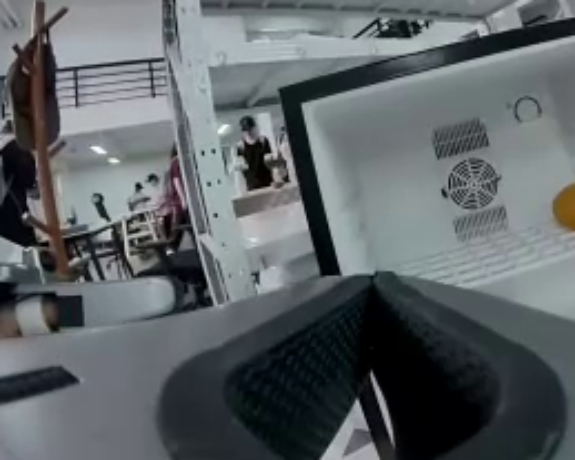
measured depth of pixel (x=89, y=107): 5445 mm.
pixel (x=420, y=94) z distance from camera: 343 mm.
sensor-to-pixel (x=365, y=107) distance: 340 mm.
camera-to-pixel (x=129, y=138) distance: 5698 mm.
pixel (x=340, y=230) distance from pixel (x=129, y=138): 6213 mm.
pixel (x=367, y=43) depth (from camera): 747 mm.
